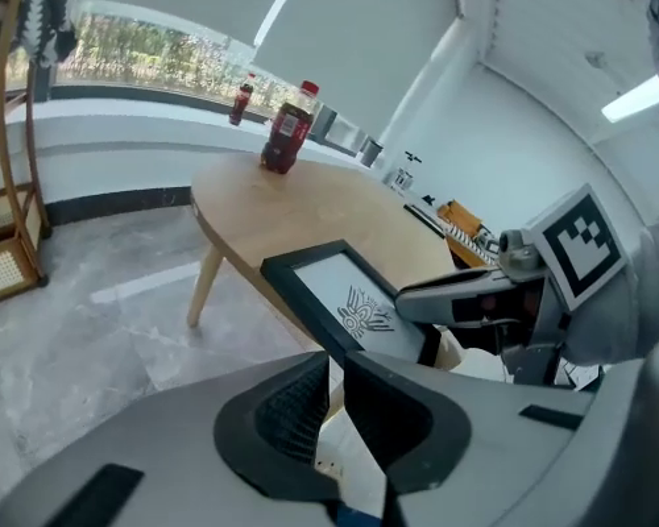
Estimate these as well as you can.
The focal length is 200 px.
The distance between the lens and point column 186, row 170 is 0.71 m.
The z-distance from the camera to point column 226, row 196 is 0.20 m.
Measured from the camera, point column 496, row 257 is 2.24 m away.
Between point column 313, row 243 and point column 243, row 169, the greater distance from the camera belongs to point column 243, row 169.
